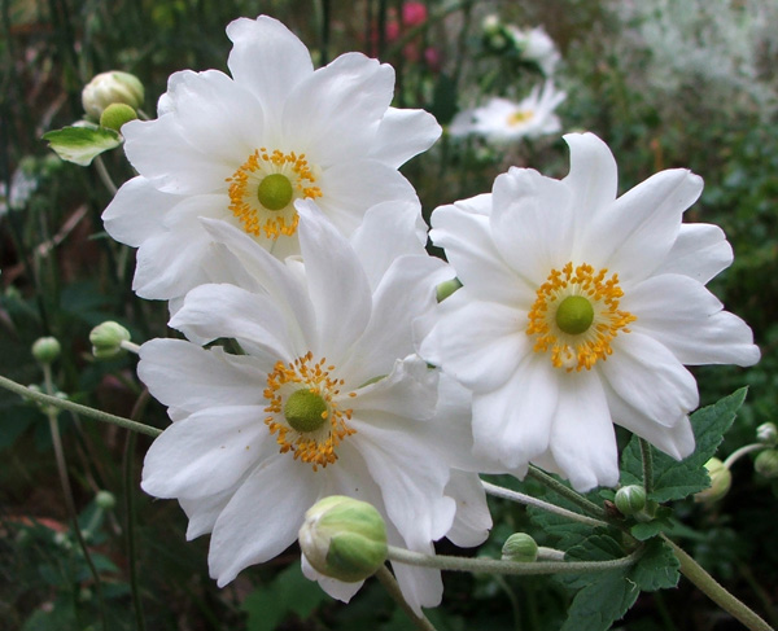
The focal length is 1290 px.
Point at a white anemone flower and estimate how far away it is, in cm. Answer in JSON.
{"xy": [314, 401], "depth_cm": 26.9}
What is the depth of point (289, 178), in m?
0.303
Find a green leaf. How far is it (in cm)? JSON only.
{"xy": [691, 465], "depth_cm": 28.6}
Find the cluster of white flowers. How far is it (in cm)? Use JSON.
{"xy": [374, 323], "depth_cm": 26.5}
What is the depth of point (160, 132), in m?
0.285
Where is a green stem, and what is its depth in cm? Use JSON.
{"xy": [507, 564], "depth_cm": 24.7}
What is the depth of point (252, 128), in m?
0.296
